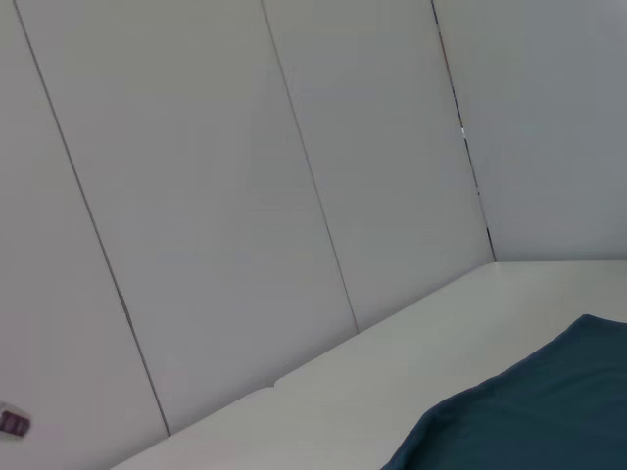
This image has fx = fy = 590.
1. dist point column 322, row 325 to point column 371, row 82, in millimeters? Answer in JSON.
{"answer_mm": 475}
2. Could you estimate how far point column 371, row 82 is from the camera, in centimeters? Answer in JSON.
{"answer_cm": 114.9}
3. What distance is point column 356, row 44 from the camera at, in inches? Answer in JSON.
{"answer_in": 44.3}
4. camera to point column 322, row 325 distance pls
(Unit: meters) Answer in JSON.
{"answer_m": 1.095}
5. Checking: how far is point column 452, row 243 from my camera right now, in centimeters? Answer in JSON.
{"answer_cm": 127.4}
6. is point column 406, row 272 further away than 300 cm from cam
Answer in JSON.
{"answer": false}
